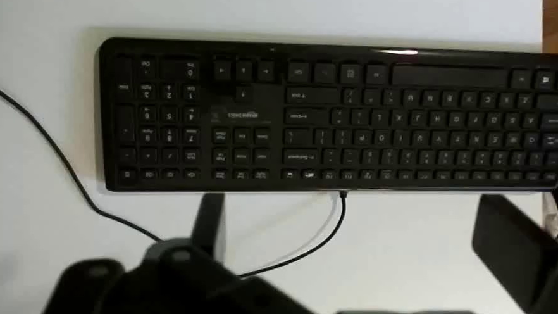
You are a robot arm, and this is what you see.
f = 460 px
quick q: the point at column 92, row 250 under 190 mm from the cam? No.
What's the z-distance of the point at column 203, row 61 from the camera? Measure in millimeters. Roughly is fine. 401 mm.
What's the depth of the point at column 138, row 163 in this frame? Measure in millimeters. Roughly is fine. 417 mm.
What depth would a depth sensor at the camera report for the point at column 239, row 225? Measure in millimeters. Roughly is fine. 475 mm.
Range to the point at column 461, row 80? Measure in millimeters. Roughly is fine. 440 mm.
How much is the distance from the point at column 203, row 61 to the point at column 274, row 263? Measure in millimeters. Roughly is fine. 228 mm.
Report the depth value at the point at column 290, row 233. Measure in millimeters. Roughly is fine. 487 mm.
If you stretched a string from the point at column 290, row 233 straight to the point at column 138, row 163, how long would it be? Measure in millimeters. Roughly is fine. 173 mm.
